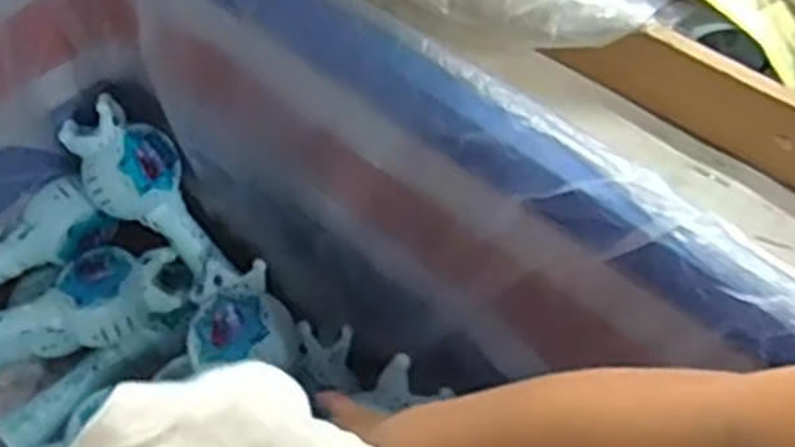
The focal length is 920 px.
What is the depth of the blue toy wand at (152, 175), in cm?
78.4
